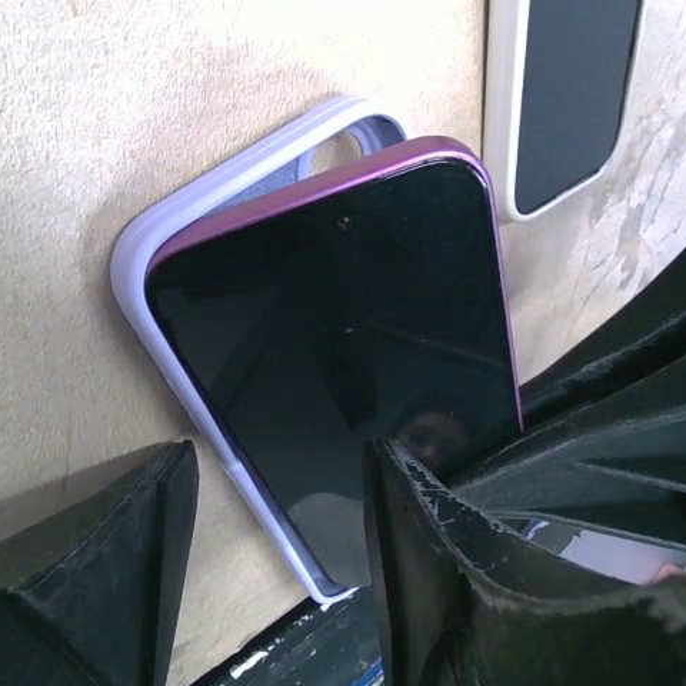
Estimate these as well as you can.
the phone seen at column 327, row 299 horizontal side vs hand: Right.
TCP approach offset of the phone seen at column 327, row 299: 0.01 m.
